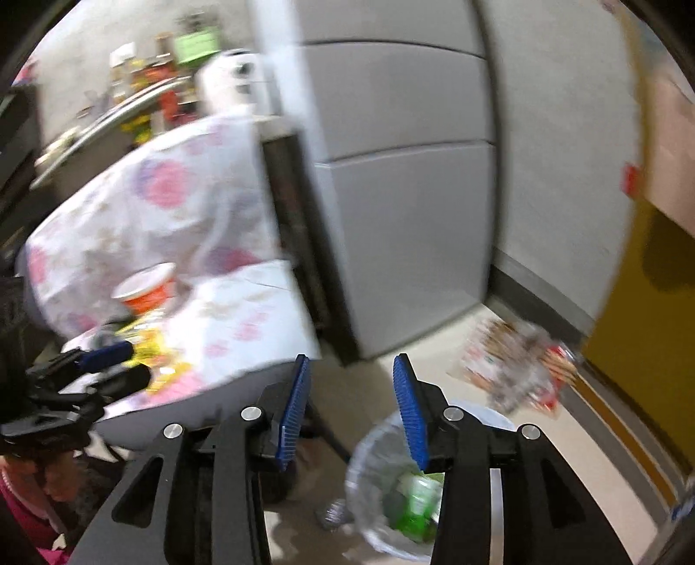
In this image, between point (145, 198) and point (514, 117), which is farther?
point (514, 117)

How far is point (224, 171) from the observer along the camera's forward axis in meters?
0.455

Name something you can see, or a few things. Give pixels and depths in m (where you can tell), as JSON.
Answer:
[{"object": "yellow door", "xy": [650, 313]}, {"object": "grey fridge", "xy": [403, 174], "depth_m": 0.557}, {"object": "bin", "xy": [369, 461], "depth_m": 0.370}]

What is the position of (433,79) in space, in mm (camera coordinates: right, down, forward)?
(194, -503, 449)

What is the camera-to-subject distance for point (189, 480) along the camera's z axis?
0.050m

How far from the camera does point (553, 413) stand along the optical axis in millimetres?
546

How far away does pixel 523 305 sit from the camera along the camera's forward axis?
0.826 m

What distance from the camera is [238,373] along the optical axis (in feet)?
0.912

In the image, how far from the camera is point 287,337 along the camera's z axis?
0.316m

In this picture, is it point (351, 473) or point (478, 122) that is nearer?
point (351, 473)

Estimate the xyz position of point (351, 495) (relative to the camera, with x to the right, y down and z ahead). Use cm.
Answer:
(0.2, 28.9, 31.1)

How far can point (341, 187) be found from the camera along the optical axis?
52.6 cm

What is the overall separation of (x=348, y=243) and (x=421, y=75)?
44.5cm

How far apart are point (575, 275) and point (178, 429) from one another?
88.5 cm

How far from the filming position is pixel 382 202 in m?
0.578

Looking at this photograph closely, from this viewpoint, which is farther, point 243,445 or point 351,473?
point 351,473

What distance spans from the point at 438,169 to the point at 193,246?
59.9cm

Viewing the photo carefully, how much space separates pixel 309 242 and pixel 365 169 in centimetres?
29.5
